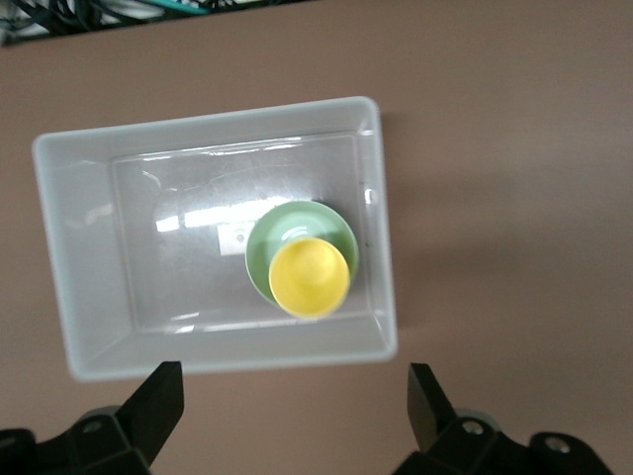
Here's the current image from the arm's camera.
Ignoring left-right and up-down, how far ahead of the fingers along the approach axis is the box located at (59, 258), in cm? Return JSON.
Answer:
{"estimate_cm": 20.9}
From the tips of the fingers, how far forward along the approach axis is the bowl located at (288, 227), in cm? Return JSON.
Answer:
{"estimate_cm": 29.3}
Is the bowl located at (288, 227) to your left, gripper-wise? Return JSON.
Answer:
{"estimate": true}
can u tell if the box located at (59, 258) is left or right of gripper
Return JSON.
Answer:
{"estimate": "left"}
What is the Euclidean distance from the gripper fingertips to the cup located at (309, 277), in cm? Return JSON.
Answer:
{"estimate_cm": 21.6}
